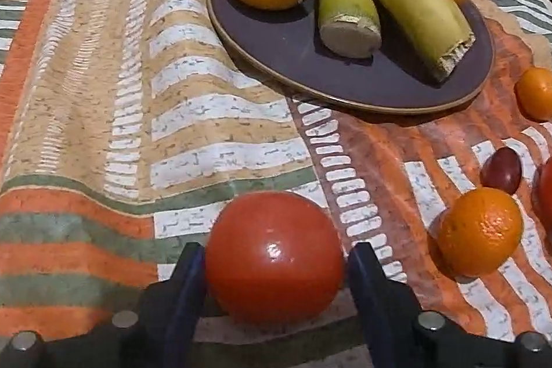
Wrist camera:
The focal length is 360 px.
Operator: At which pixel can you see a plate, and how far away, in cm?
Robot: (x=280, y=48), 19 cm
